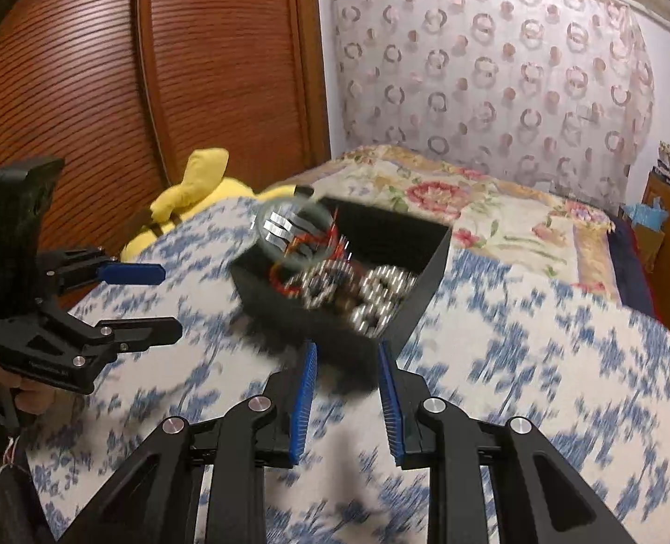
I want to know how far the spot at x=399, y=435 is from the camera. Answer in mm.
70
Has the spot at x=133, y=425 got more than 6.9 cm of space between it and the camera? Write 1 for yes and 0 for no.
1
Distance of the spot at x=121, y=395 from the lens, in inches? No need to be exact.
7
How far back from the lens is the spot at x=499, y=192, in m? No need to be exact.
1.02
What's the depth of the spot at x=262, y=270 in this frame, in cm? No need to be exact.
23
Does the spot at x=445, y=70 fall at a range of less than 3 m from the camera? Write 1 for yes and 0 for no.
1
